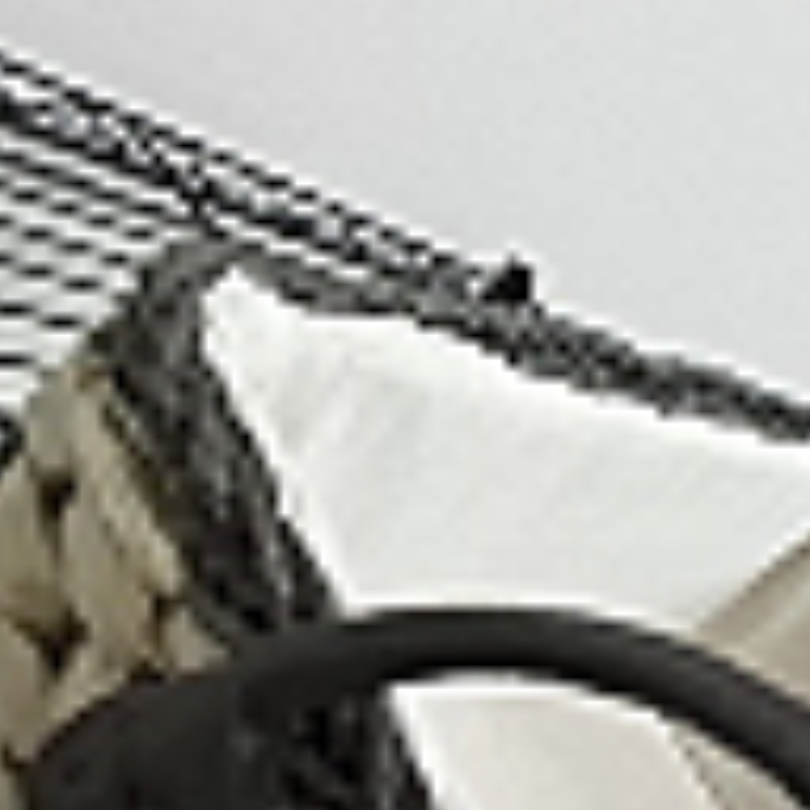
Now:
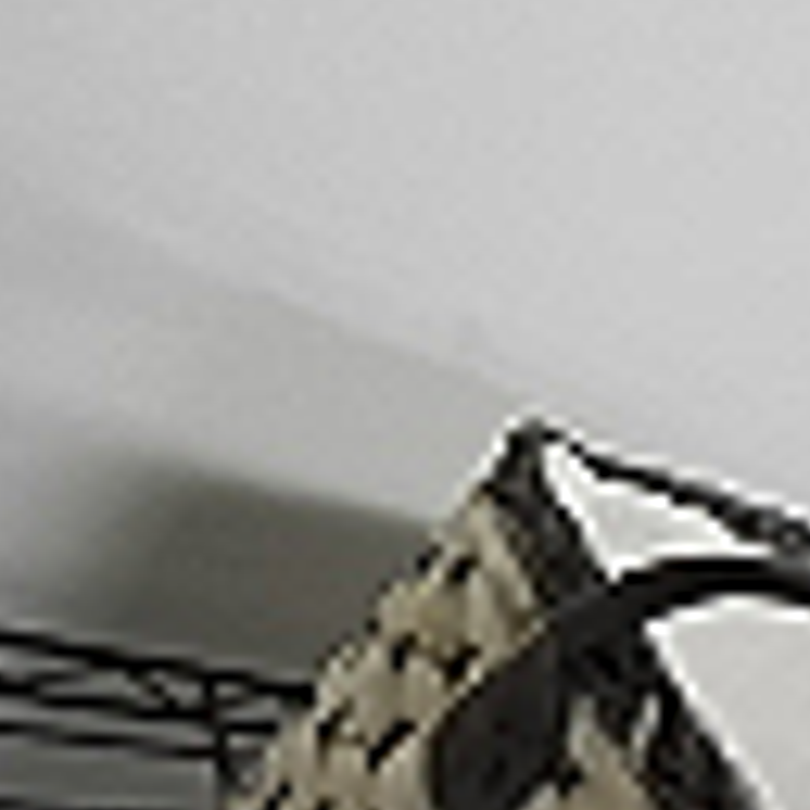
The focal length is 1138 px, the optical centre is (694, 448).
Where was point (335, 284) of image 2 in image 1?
out of view
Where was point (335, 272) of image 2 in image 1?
out of view
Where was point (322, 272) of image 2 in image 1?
out of view
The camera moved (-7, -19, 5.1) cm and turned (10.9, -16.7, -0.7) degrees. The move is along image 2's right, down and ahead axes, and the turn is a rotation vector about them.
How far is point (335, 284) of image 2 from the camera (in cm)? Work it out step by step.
Match in image 1: out of view, so can't triangulate
Depth by eye ≈ 40.4 cm
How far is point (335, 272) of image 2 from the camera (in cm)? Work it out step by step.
Match in image 1: out of view, so can't triangulate
Depth by eye ≈ 40.2 cm
